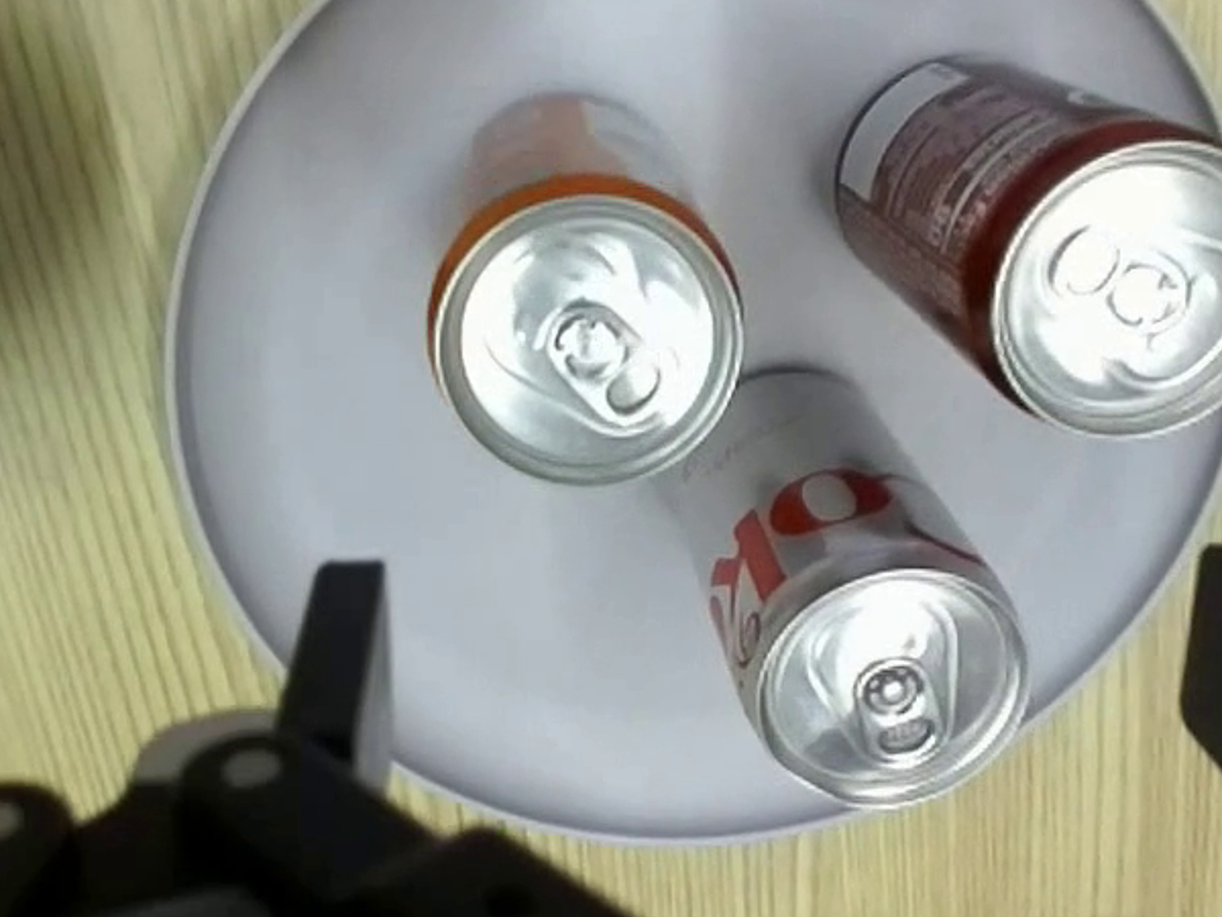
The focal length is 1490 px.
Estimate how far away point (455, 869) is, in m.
0.093
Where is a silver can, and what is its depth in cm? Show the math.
Pixel: (854, 596)
Edge pixels: (721, 647), (957, 529)
Size in pixels = √((957 − 721)² + (647 − 529)²) = 264 px
True size ≈ 5.2 cm
Distance = focal length × true size ÷ size in pixels = 1490 × 5.2 ÷ 264 = 29.3 cm
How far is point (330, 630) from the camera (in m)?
0.141
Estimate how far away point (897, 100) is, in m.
0.329
